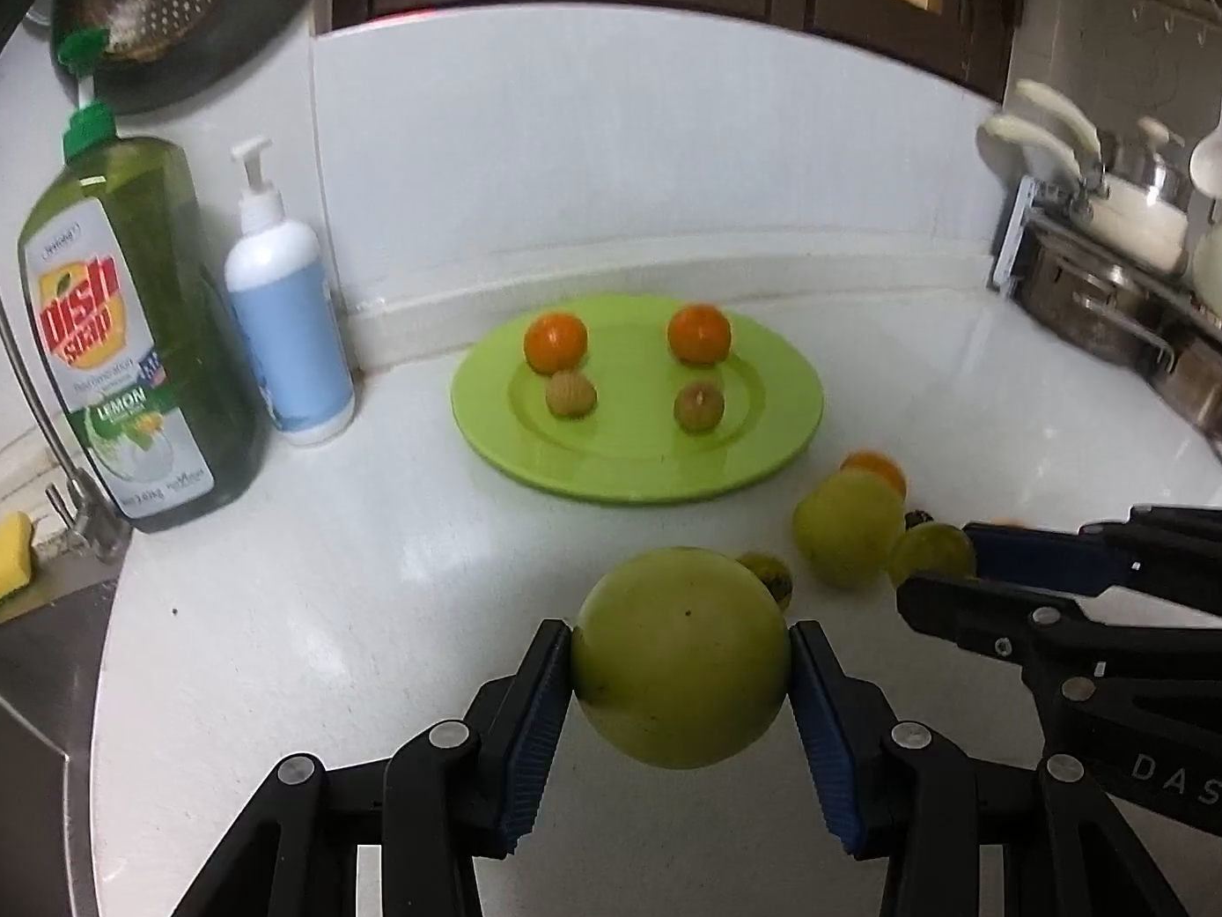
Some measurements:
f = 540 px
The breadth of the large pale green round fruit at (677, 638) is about 2 inches.
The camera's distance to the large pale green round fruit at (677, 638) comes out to 4 inches.
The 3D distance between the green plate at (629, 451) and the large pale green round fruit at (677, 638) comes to 8 inches.
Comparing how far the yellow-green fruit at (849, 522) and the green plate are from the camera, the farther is the green plate.
